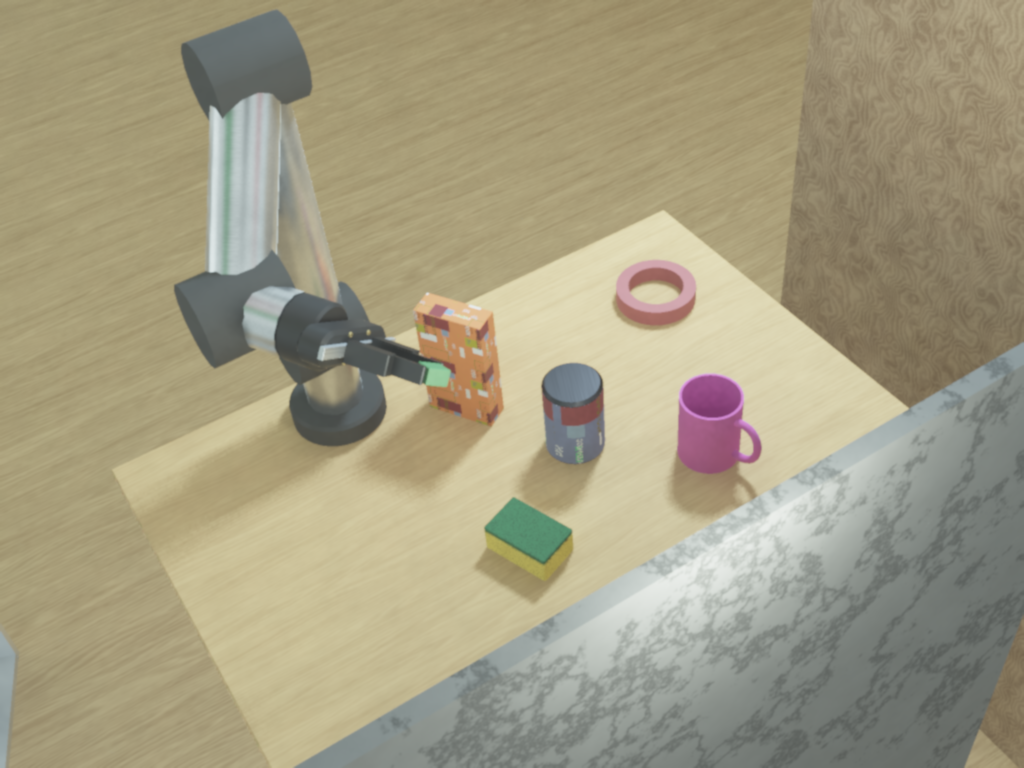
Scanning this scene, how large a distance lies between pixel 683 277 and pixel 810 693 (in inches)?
24.78

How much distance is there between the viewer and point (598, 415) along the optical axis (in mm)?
1483

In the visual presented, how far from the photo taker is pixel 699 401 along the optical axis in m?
1.517

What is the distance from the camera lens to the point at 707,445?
4.816 feet

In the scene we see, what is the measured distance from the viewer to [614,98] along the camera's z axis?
12.340 feet

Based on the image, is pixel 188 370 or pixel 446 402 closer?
pixel 446 402

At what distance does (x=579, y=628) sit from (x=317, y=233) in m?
0.628

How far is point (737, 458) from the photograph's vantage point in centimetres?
148.6

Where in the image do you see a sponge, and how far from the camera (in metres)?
(529,538), 1.408 metres

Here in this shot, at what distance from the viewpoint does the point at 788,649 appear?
3.970ft

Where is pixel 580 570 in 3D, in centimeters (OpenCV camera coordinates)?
(7.8, 21.2, 141.9)

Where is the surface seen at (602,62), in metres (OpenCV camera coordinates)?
(0.284, -1.008, 3.907)

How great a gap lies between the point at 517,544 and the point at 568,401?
0.178 metres

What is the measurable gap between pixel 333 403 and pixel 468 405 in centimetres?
16.9

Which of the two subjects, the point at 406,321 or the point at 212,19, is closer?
the point at 406,321

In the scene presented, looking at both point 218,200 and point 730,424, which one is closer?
point 218,200

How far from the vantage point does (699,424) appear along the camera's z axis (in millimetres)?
1447

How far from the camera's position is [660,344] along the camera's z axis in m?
1.666

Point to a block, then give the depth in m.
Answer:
(435, 374), 1.182 m
